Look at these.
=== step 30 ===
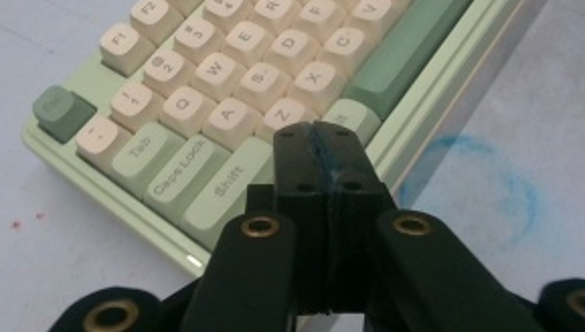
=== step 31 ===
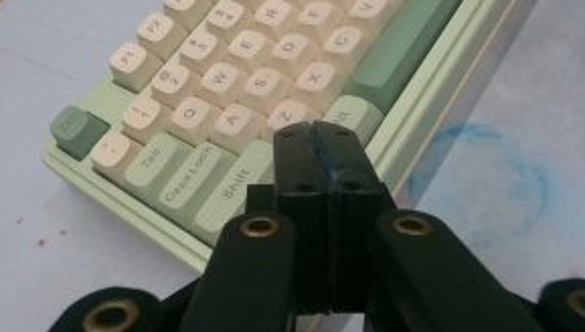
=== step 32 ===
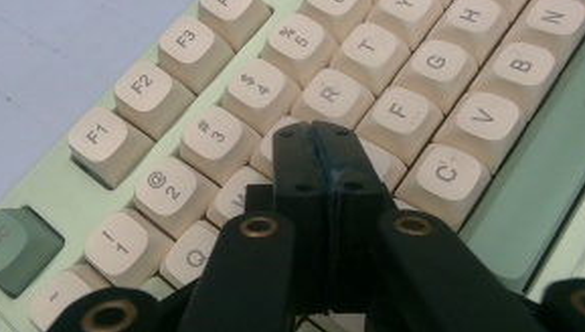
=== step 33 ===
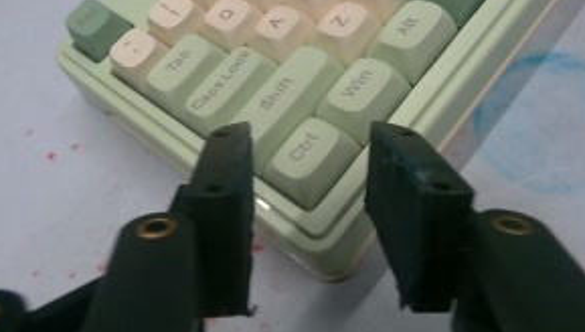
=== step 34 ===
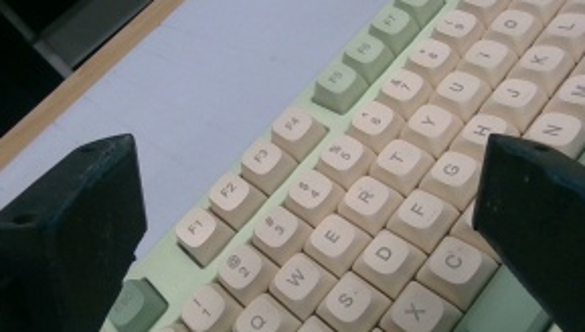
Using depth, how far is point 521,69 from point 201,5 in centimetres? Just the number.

28.3

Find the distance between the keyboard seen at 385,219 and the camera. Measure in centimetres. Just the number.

15.1

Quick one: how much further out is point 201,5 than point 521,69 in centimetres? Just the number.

21.1

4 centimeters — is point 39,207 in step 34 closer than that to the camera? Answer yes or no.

No.

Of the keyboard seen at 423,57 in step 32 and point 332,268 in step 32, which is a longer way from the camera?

keyboard seen at 423,57 in step 32

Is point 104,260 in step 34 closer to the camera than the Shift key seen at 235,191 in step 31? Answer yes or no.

Yes.

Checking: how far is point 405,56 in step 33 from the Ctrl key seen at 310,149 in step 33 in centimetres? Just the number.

3.8

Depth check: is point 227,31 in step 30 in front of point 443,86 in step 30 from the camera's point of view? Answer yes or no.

No.

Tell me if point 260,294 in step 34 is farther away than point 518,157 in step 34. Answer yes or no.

Yes.

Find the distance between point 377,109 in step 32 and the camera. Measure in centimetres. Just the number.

11.7

